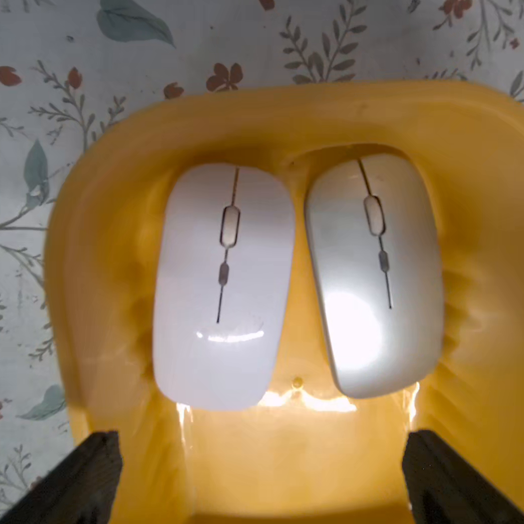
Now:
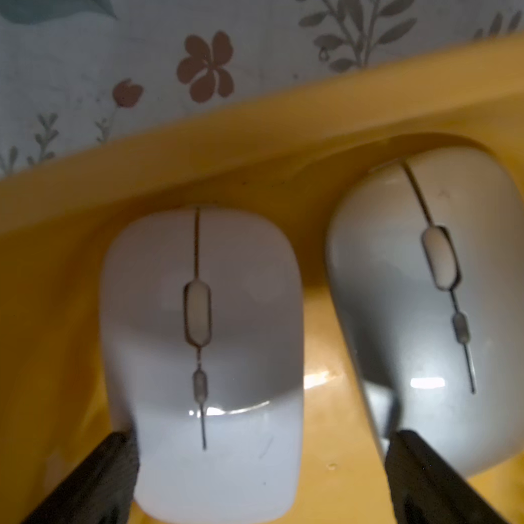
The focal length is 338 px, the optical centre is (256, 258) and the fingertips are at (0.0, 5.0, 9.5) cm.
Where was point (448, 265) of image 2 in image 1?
[378, 220]
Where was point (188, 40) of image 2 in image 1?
[216, 65]
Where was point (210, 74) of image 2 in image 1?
[227, 87]
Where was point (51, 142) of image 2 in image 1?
[118, 114]
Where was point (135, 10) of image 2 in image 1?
[186, 43]
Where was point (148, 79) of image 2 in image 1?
[187, 85]
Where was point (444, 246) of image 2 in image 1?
[377, 208]
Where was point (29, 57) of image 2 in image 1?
[114, 60]
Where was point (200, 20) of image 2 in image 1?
[224, 55]
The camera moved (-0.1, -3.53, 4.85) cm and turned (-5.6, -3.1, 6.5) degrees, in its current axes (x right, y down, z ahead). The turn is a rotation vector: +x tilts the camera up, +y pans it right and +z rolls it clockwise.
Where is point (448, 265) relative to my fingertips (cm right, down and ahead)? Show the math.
In image 1: (378, 220)
Lens distortion: small
Corrected for the turn = (378, 220) rotated by (5.6, 3.1, -6.5) degrees = (394, 170)
Disparity in y = 170 − 265 = -95 px
Pixels from centre = 170 − 258 = -88 px
Depth = (focal length × move down − pixels from centre × move ahead) ÷ disparity = (338 × (-3.53) − (-88) × 4.85) ÷ (-95) = (-1193.14 − (-426.8)) ÷ (-95) = -766.34 ÷ (-95) = 8.1 cm
Right of the camera = (x − centre x) × depth ÷ focal length = (448 − 256) × 8.1 ÷ 338 = 4.6 cm
Down from the camera = (y − centre y) × depth ÷ focal length = (265 − 258) × 8.1 ÷ 338 = 0.2 cm
Offset = (right, down, depth) − fingertips = (4.6, 0.2, 8.1) − (0.0, 5.0, 9.5) = (4.6, -4.8, -1.4) cm
Between the fingers? no
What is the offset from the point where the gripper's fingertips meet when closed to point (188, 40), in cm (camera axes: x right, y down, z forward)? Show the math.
In image 1: (216, 65)
Lens distortion: small, but non-square pixels can throw off triangulation
Estimated depth ≈ 9.0 cm
Right of the camera ≈ -1.8 cm
Down from the camera ≈ -5.5 cm
Offset = (right, down, depth) − fingertips = (-1.8, -5.5, 9.0) − (0.0, 5.0, 9.5) = (-1.8, -10.5, -0.5) cm
Between the fingers? no
